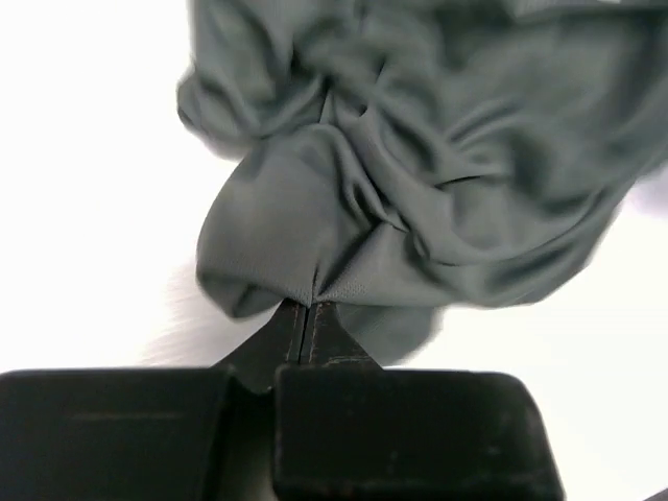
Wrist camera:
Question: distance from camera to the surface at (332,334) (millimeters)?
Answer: 100 millimeters

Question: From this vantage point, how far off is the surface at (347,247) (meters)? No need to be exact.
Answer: 0.19 meters

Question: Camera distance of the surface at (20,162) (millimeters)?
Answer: 173 millimeters

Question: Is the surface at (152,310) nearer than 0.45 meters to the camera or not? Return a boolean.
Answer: true

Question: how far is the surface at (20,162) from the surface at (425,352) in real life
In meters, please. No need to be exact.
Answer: 0.23 meters

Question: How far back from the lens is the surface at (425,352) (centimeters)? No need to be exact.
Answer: 25 centimeters

